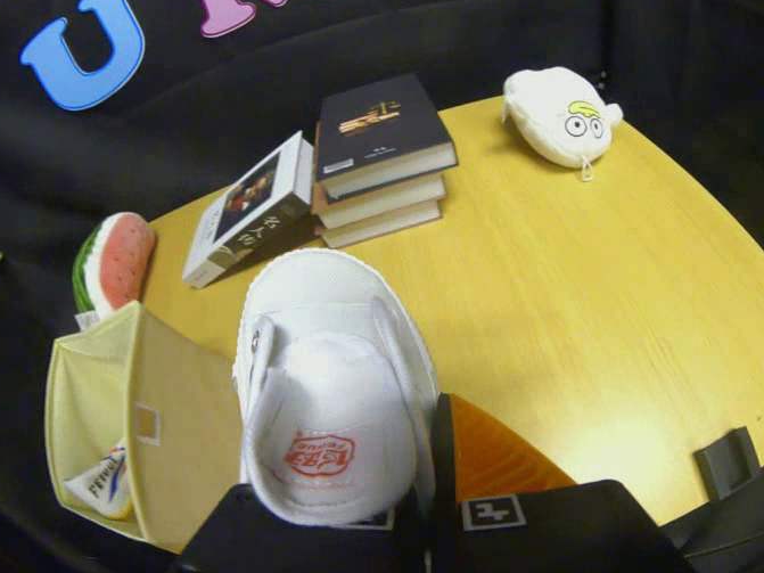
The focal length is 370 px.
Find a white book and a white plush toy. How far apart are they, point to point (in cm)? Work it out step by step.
White book: pixel (421, 212), depth: about 49.5 cm
White plush toy: pixel (563, 115), depth: about 45.4 cm
Offset across the image: about 24.4 cm
Depth offset = 49.5 - 45.4 = 4.1 cm
Total distance = sqrt(offset across the image^2 + depth offset^2) = sqrt(24.4^2 + 4.1^2) = 24.7 cm
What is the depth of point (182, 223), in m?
0.67
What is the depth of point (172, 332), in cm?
29.9
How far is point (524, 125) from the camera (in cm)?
48.7
